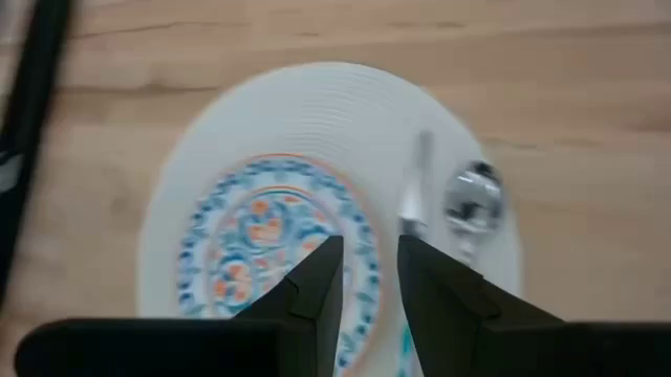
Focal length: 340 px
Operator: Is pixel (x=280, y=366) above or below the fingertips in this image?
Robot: Below.
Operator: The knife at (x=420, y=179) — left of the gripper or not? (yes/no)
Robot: No
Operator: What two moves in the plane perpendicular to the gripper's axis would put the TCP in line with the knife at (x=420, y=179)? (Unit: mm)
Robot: Right by 56 millimetres, down by 30 millimetres.
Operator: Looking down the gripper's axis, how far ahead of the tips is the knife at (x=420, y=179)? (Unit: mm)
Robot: About 158 millimetres.
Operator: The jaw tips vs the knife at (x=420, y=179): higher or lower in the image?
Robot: Lower.
